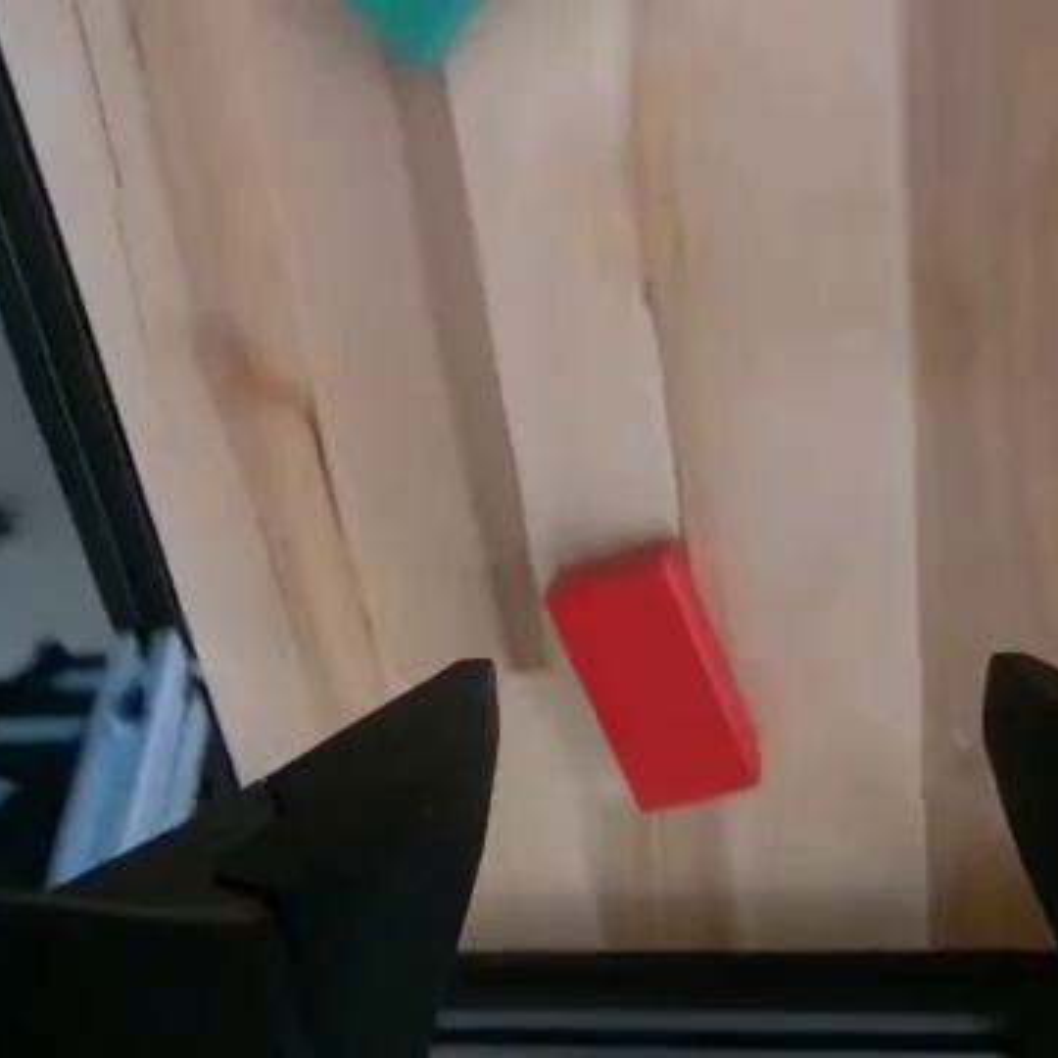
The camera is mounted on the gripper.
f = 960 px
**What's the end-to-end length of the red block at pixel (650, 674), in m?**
0.063

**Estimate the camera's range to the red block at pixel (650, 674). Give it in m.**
0.214

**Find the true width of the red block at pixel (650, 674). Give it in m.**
0.032

